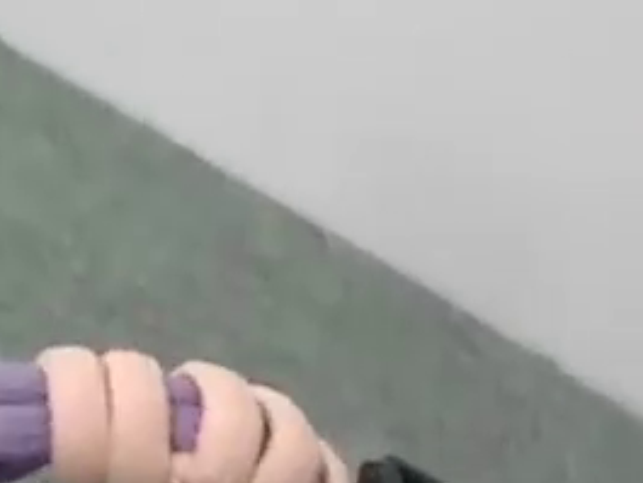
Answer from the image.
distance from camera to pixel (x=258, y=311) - 432 millimetres
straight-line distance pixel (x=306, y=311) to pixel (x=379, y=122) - 86 millimetres
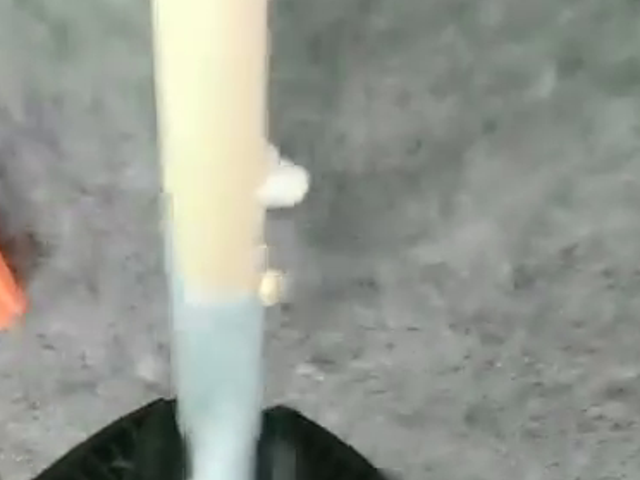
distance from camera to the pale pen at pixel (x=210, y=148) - 91 millimetres
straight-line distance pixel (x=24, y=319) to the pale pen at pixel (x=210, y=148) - 81 millimetres
